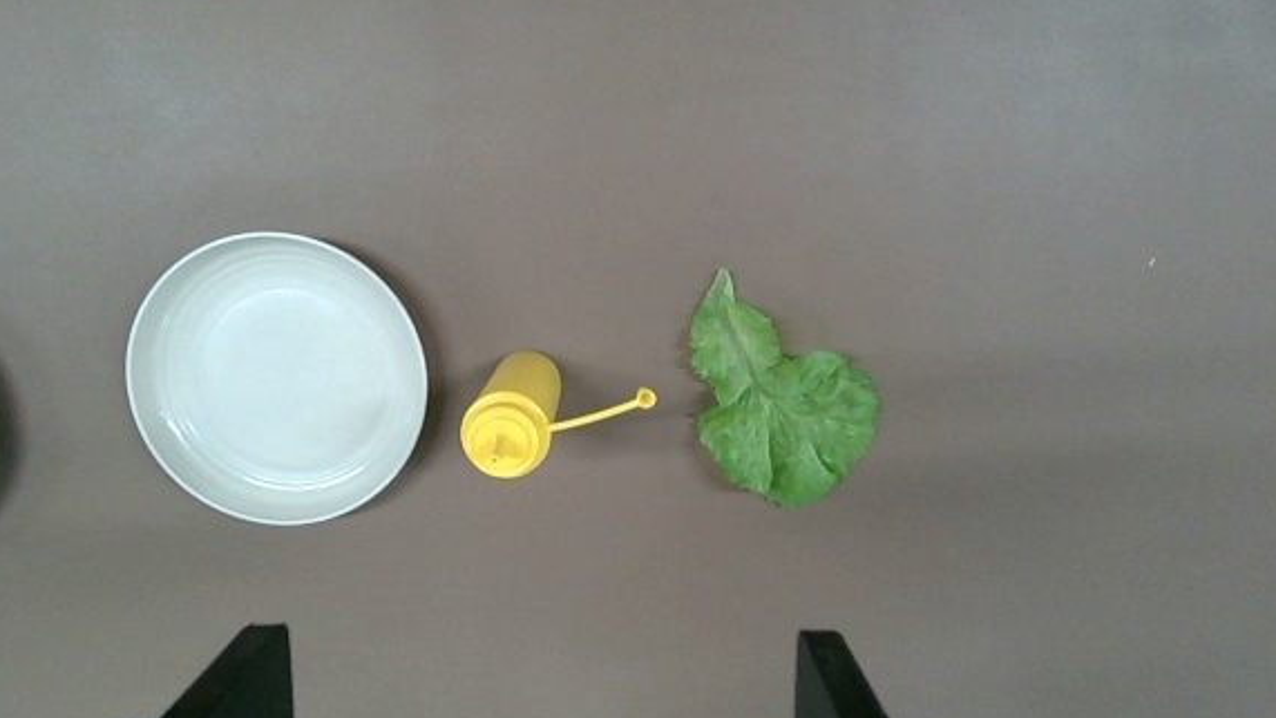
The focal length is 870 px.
Approaching the yellow squeeze bottle at (x=506, y=432) to sweep it apart from the leaf at (x=789, y=423): come at it from the left or right, in camera terms?
Answer:
Right
If someone named the wrong side of the yellow squeeze bottle at (x=506, y=432) for the leaf at (x=789, y=423) from the camera's view, which side would a correction say: left or right?
Answer:
Right
